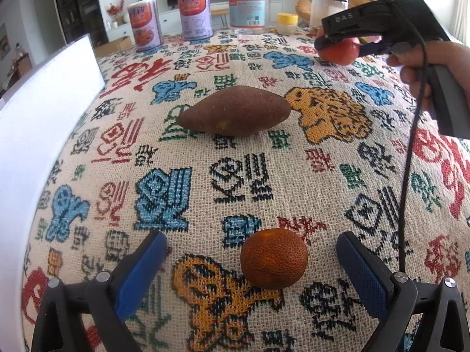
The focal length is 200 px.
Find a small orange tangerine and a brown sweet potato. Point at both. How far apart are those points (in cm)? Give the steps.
Small orange tangerine: at (274, 258), depth: about 8.4 cm
Brown sweet potato: at (234, 111), depth: about 13.7 cm
Offset across the image: about 8.4 cm
Depth offset = 13.7 - 8.4 = 5.3 cm
Total distance = sqrt(offset across the image^2 + depth offset^2) = sqrt(8.4^2 + 5.3^2) = 9.9 cm
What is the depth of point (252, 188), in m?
0.133
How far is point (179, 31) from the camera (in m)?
2.046
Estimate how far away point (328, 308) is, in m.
0.086
